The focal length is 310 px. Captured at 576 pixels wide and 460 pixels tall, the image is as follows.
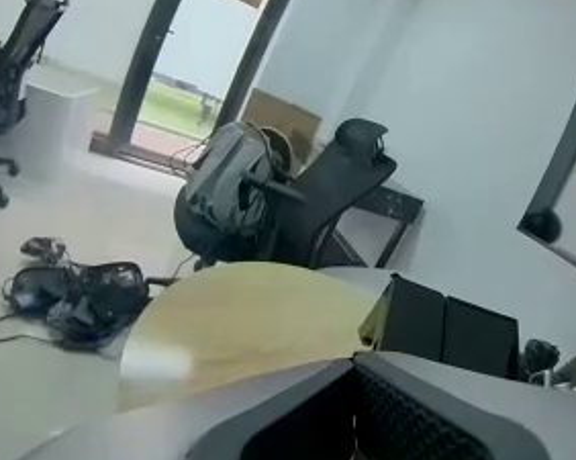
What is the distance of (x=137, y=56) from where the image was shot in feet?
6.714

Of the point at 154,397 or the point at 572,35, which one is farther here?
the point at 572,35

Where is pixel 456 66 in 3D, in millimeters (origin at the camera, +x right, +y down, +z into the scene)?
(888, -873, 1339)

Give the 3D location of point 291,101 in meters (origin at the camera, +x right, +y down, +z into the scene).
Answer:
(0.004, -0.971, 2.206)

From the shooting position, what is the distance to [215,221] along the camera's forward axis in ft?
3.590

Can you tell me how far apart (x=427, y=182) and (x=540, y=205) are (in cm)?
72.4

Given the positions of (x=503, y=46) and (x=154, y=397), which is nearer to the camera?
(x=154, y=397)

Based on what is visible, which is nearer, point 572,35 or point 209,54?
point 572,35

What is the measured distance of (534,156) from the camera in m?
0.930

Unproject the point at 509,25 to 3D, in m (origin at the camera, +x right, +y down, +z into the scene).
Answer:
(1.056, -0.987, 1.047)

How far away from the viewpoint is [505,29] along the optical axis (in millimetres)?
1069

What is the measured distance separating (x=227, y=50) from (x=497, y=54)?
192.5 cm

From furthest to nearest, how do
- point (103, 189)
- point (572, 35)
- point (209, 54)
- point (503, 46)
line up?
point (209, 54), point (103, 189), point (503, 46), point (572, 35)

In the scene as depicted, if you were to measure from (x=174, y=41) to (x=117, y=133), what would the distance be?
0.844 meters

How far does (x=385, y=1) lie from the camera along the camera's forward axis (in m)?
1.783

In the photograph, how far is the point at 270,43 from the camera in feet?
6.789

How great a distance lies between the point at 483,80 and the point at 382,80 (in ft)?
2.830

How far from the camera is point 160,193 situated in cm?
222.3

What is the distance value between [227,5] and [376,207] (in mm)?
1951

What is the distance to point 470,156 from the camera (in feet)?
3.961

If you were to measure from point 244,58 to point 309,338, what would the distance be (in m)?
2.328

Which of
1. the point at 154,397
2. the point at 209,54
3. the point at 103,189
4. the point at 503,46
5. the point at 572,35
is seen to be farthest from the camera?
the point at 209,54

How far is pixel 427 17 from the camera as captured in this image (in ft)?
5.228
